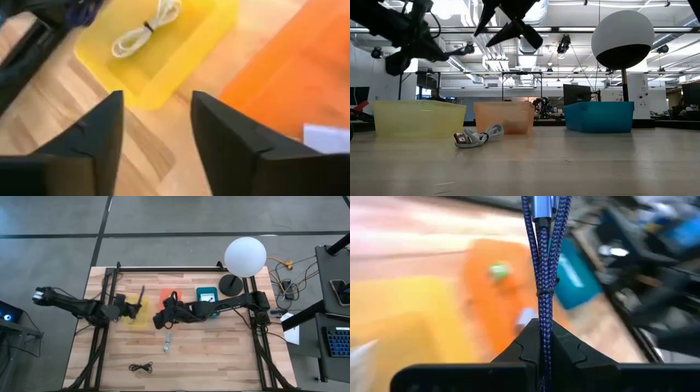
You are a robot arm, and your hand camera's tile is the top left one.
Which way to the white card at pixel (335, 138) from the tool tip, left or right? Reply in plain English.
Looks like right.
